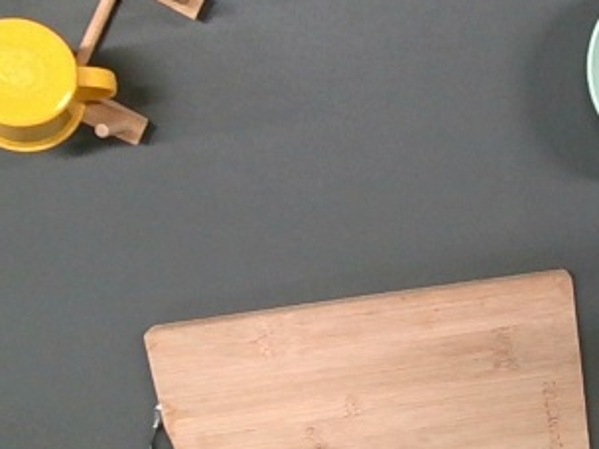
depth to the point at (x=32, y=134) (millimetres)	521
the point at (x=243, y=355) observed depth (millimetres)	606
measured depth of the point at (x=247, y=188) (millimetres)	593
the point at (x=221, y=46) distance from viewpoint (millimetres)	576
